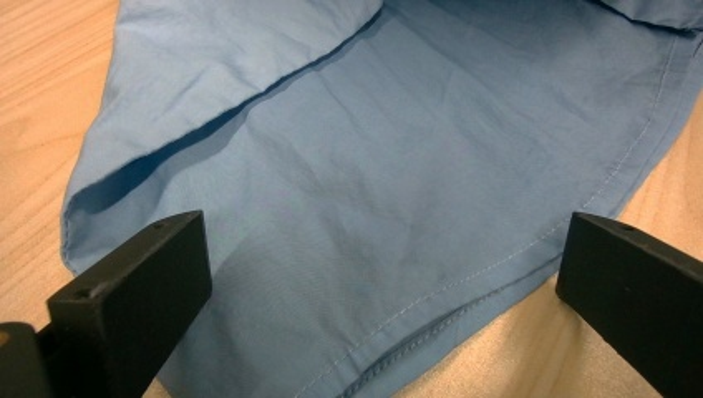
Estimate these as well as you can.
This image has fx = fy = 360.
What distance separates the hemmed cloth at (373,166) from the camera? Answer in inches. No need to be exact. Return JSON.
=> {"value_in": 4}
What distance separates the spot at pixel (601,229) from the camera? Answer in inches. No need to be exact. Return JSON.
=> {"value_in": 3}
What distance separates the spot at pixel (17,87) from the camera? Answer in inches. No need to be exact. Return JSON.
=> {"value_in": 5}
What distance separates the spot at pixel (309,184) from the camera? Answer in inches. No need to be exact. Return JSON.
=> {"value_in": 4}
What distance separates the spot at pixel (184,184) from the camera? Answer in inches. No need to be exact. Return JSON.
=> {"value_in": 4}
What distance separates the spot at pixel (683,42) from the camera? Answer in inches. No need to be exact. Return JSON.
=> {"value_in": 5}
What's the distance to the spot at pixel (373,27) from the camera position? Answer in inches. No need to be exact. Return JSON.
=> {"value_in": 6}
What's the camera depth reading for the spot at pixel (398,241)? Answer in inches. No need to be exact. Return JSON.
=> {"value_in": 4}
